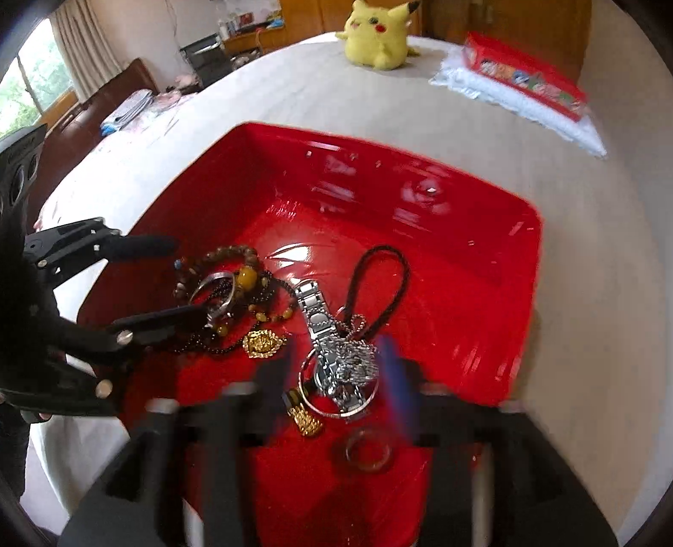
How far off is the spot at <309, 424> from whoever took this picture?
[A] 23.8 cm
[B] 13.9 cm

B

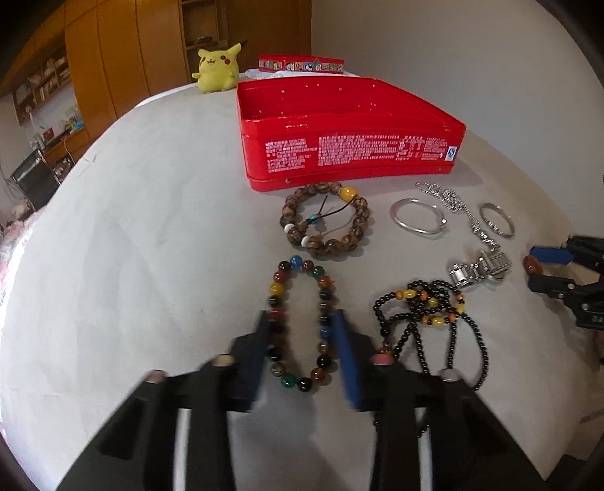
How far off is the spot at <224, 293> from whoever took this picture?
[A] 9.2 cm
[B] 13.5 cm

B

